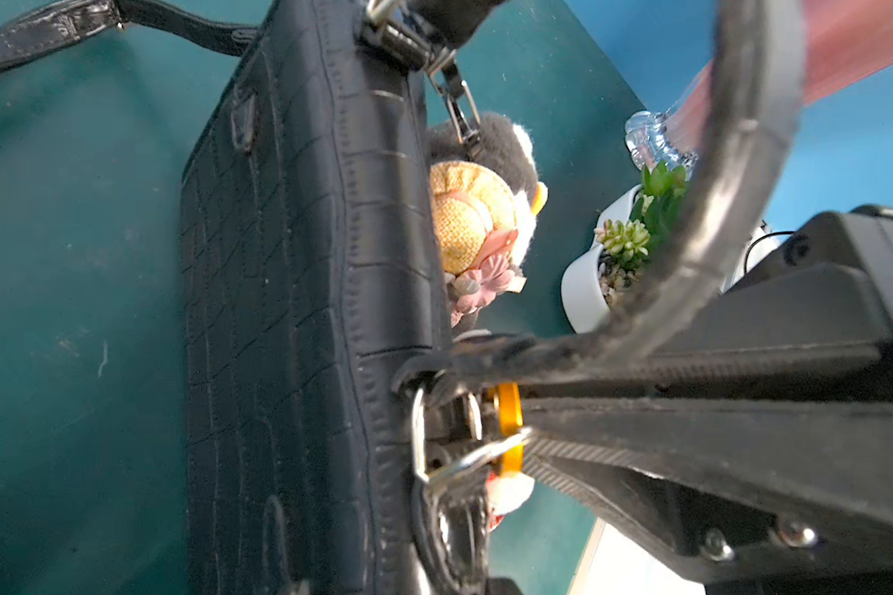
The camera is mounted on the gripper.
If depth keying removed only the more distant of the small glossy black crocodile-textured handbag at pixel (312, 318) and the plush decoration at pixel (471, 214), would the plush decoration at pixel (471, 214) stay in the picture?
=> no
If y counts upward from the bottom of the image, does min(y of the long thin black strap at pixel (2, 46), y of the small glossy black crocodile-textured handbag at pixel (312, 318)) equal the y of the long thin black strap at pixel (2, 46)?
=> no
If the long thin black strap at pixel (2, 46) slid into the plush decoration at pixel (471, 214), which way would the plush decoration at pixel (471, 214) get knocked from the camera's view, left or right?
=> right
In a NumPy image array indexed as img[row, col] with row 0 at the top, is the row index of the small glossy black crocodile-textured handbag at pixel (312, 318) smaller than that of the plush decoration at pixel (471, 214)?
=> no
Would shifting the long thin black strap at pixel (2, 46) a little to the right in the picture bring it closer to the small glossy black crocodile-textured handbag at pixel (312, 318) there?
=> yes
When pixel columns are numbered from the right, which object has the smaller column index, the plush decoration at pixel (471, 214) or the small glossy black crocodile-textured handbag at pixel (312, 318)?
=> the plush decoration
